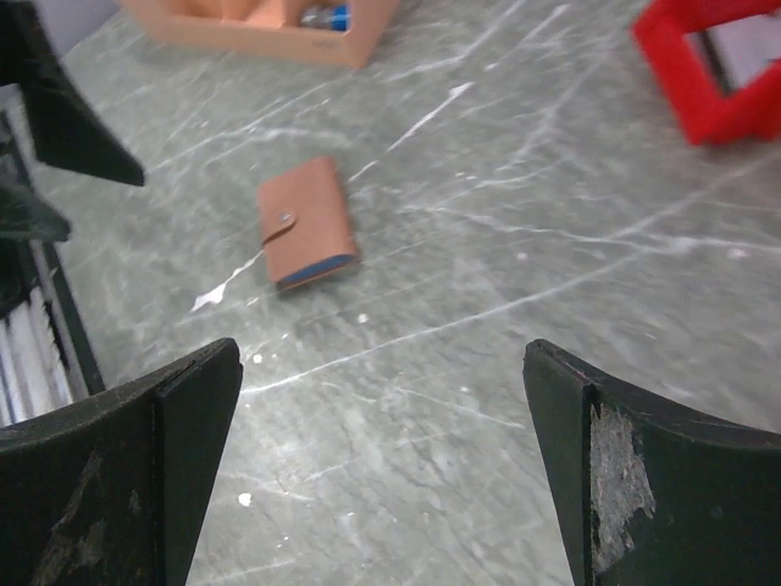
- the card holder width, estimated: 3.0 inches.
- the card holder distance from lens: 15.6 inches.
